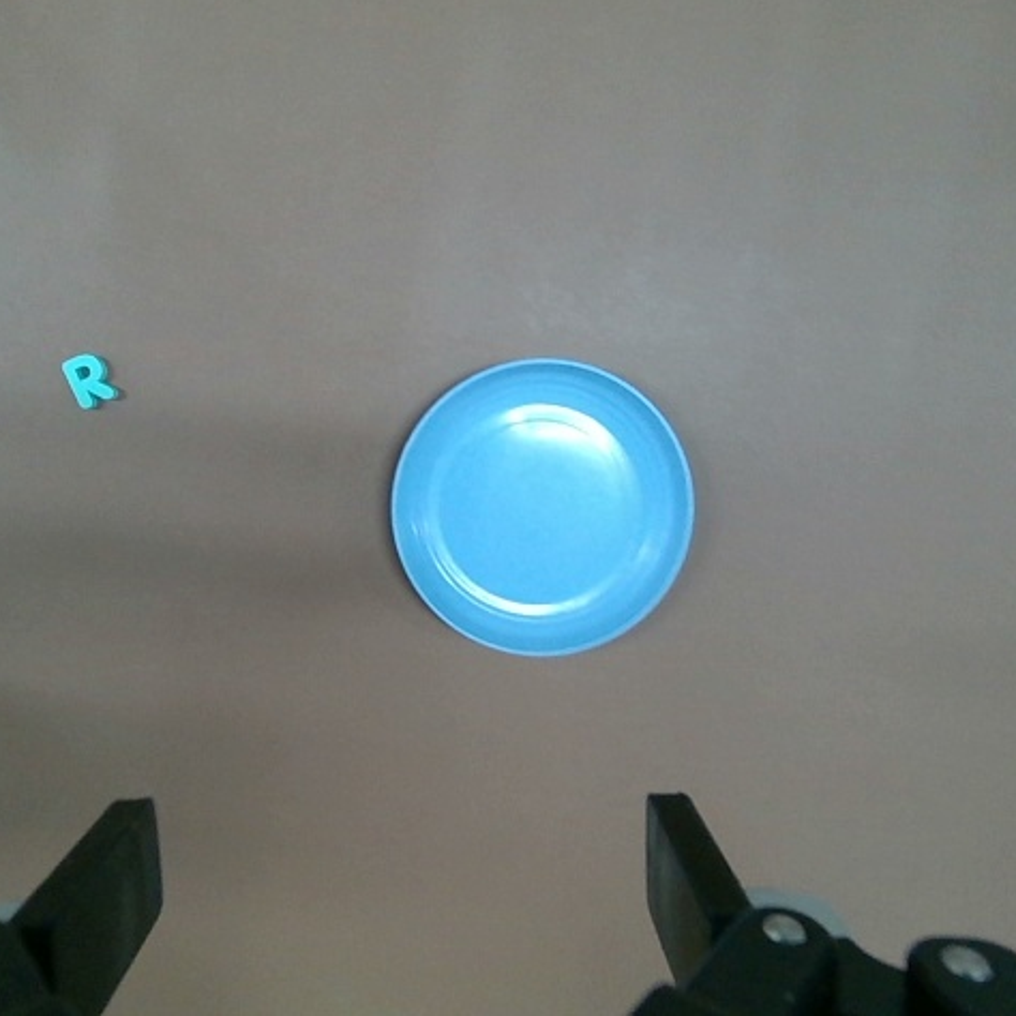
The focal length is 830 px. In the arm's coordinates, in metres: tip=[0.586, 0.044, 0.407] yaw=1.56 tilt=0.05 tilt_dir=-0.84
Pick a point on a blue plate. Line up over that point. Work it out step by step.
Blue plate: at (543, 485)
Where the gripper would land: (457, 507)
Offset right in the image ≈ 0.058 m
Offset up in the image ≈ 0.014 m
Image right, in the arm's axes = (cos(yaw), sin(yaw)) = (cos(1.56), sin(1.56)) = (0.011, 1.000)
Image up, in the arm's axes = (-sin(yaw), cos(yaw)) = (-1.000, 0.011)
Move = offset right × image right + offset up × image up = 0.058 × (0.011, 1.000) + 0.014 × (-1.000, 0.011) = (-0.013, 0.058) m
Goal = tip + move = (0.586, 0.044) + (-0.013, 0.058) = (0.573, 0.102) m
Length of the move = √((-0.013)² + 0.058²) = 0.059 m
Lined up before moving (within 0.02 m)? 0.059 ≥ 0.02, so no
